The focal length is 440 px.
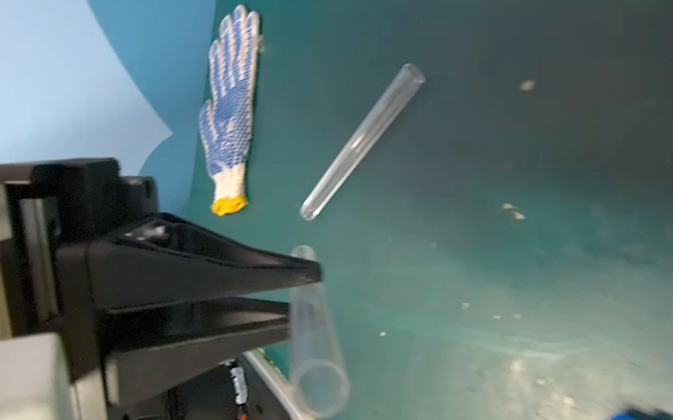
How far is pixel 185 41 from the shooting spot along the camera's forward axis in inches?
25.27

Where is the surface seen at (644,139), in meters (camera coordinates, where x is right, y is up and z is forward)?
(0.130, 0.027, 0.180)

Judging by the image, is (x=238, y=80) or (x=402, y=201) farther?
(x=238, y=80)

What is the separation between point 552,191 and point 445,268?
0.074 meters

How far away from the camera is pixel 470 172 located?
25.2 centimetres

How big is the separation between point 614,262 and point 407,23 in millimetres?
199

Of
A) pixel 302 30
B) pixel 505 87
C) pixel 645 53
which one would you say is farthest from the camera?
pixel 302 30

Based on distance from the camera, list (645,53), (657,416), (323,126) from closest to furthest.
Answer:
(657,416) < (645,53) < (323,126)

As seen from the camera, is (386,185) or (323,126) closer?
(386,185)

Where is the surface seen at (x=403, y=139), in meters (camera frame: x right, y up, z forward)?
(0.046, 0.043, 0.299)

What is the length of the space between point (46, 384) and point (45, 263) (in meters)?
0.079

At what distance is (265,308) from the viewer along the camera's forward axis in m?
0.177

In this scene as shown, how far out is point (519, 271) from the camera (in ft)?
0.719

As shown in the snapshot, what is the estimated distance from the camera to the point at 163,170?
2.221ft

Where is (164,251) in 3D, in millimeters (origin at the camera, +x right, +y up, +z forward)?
(-59, -14, 160)

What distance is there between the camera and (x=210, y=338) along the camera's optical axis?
16.5 cm

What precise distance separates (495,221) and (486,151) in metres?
0.037

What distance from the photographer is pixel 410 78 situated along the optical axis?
0.981ft

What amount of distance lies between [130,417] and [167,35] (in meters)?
0.566

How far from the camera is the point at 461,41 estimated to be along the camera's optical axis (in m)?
0.267

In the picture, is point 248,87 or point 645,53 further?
point 248,87

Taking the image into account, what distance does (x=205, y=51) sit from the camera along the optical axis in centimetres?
65.5

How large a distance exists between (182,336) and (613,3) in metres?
0.224
